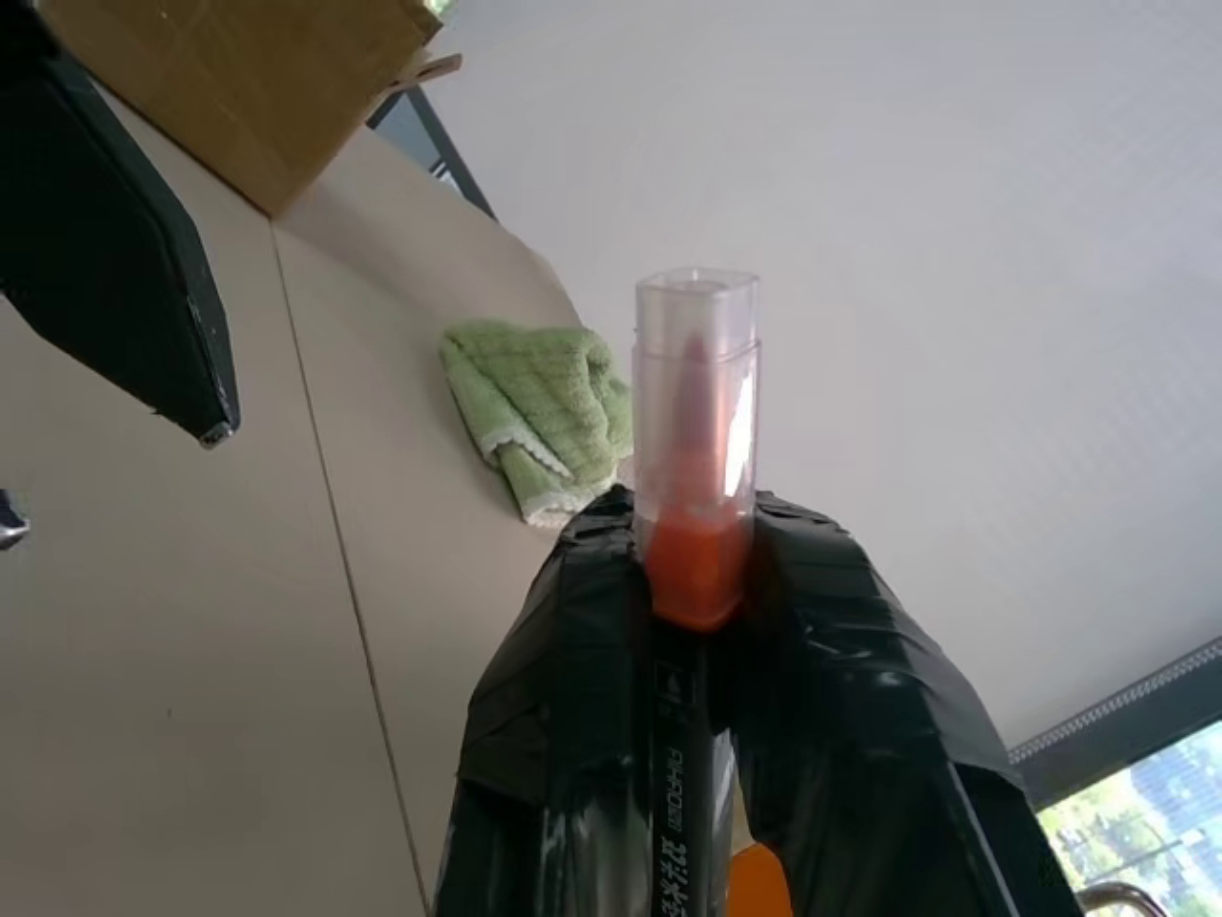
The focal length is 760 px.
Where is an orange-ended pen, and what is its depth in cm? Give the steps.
Position in the image: (697, 344)
Edge pixels: (686, 627), (699, 270)
Apparent size = sqrt((699 - 686)^2 + (627 - 270)^2) = 357 px
Actual size ≈ 3.5 cm
Distance from the camera = focal length * actual size / apparent size = 760 * 3.5 / 357 = 7.5 cm
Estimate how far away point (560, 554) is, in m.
0.075
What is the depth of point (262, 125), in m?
0.374
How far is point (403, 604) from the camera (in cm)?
28.9
